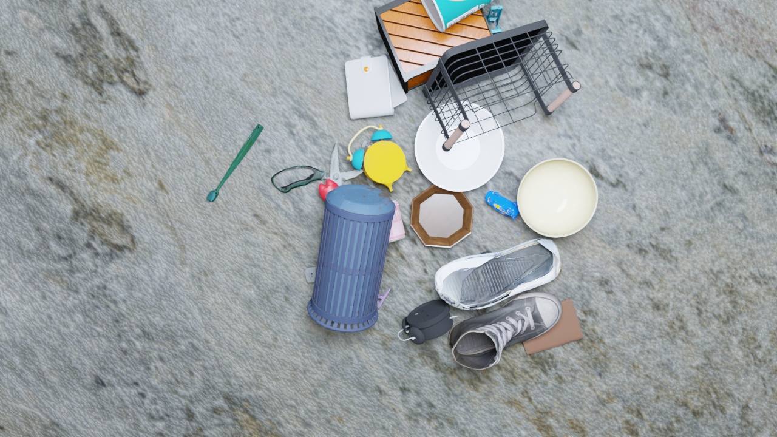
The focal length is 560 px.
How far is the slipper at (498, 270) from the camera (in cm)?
110.9
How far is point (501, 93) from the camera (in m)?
0.931
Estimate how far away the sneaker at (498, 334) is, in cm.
108.0
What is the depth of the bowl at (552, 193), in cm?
108.4
